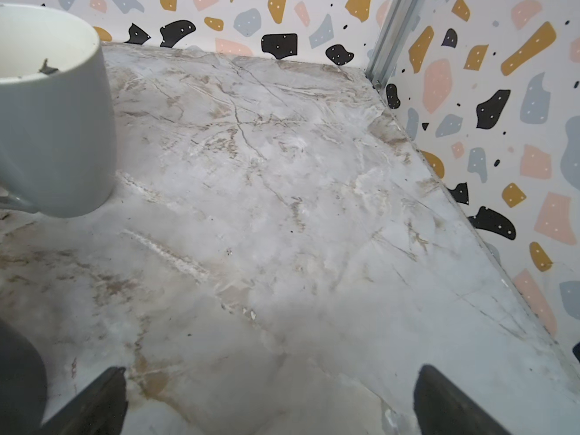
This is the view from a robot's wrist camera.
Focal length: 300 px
Question: So how far away from us is pixel (144, 432) in this picture?
a) 0.388 m
b) 0.234 m
c) 0.142 m
d) 0.086 m
Answer: c

Question: i need the depth for pixel (578, 257)
a) 0.157 m
b) 0.276 m
Answer: b

Question: Measure pixel (281, 154) to pixel (578, 257), straight line.
a) 0.879 m
b) 0.597 m
c) 0.405 m
d) 0.275 m
Answer: d

Question: Now determine: pixel (200, 200) or pixel (281, 154), which is farther from the camera?
a) pixel (200, 200)
b) pixel (281, 154)
Answer: b

Question: How much distance separates the camera from pixel (333, 357)?
a) 0.289 m
b) 0.450 m
c) 0.186 m
Answer: c

